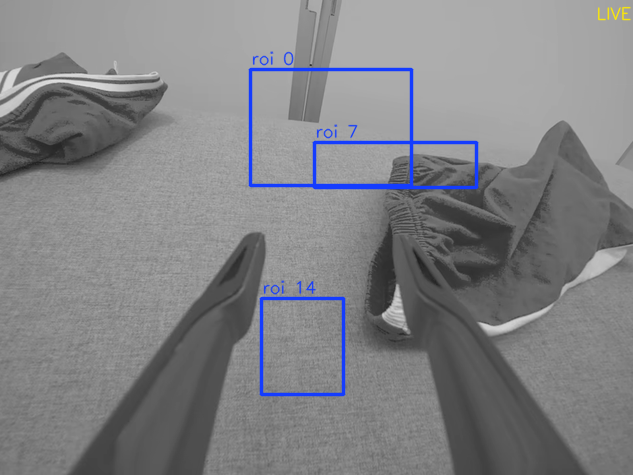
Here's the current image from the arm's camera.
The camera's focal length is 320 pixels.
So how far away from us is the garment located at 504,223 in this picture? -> 19.7 cm
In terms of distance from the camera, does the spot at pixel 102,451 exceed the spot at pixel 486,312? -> no
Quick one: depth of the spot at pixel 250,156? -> 31.6 cm
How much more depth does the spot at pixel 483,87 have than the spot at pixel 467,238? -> 53.9 cm
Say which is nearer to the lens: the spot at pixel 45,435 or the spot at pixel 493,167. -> the spot at pixel 45,435
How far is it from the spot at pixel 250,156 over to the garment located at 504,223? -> 22.8 cm
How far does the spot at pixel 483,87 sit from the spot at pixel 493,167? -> 61.4 cm
